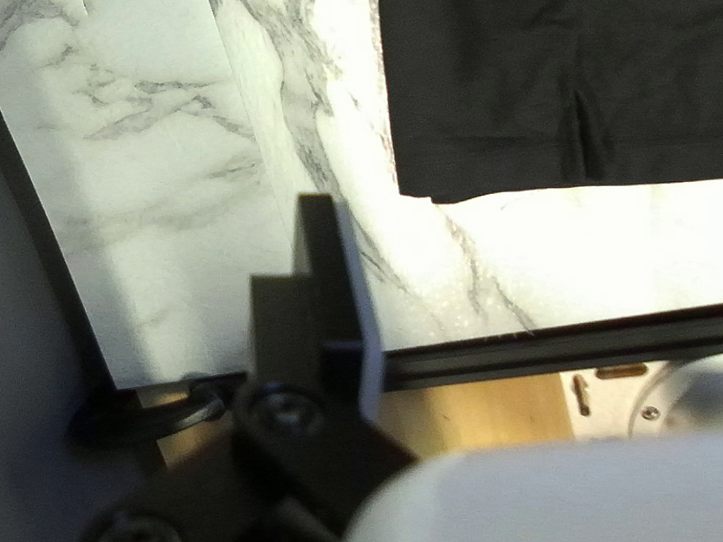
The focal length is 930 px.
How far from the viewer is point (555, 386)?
595 mm

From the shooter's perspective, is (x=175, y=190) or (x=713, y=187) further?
(x=175, y=190)

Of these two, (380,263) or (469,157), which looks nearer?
(469,157)

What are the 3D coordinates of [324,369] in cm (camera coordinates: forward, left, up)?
(11.4, 0.5, -1.2)

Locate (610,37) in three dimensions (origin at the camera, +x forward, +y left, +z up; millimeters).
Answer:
(497, -123, 117)

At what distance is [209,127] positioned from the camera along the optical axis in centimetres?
55.4

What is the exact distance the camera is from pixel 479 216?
0.556 meters

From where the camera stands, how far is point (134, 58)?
541 mm

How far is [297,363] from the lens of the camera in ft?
0.387

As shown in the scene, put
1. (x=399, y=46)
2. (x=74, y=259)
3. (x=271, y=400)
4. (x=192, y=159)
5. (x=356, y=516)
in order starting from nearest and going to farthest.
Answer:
(x=356, y=516) → (x=271, y=400) → (x=399, y=46) → (x=192, y=159) → (x=74, y=259)

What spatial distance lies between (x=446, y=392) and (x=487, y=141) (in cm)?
16.5

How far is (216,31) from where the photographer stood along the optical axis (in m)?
0.527

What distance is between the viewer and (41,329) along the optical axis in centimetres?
62.4

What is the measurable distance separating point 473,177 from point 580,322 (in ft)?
0.367

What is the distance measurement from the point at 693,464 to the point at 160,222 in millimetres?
527

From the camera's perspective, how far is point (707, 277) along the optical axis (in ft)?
1.817

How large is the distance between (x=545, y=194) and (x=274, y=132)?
15.5 cm

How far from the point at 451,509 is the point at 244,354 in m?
0.552

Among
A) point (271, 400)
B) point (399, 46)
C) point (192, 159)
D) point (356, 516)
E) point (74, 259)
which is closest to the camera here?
point (356, 516)

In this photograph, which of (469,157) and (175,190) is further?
(175,190)

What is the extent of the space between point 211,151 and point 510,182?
173mm

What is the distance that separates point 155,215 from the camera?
23.09 inches

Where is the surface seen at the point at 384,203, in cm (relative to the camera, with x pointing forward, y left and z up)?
(56.1, -1.3, 4.0)
